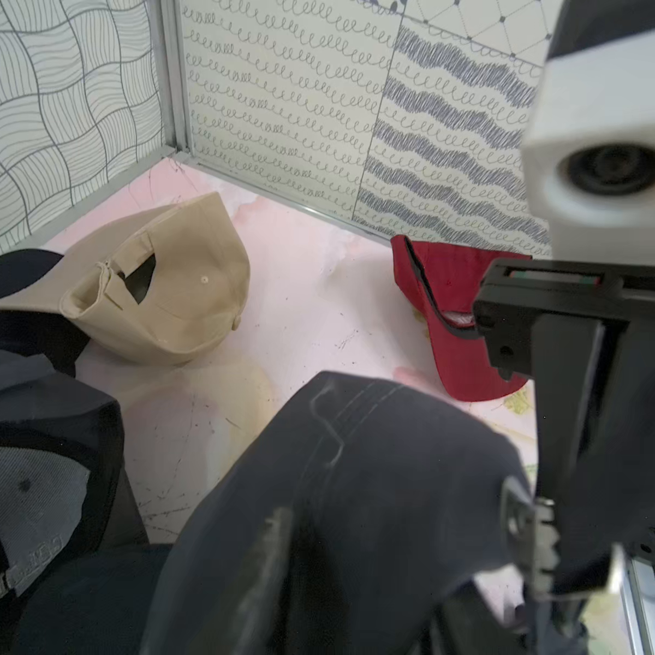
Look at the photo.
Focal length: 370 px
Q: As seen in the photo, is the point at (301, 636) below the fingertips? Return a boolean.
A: true
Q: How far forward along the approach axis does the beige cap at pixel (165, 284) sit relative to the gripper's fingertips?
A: ~314 millimeters
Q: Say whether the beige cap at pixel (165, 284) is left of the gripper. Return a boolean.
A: true
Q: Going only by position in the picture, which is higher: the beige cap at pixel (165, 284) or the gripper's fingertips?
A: the beige cap at pixel (165, 284)
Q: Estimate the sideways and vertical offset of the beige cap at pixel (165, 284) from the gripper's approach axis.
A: 206 millimeters left and 63 millimeters down
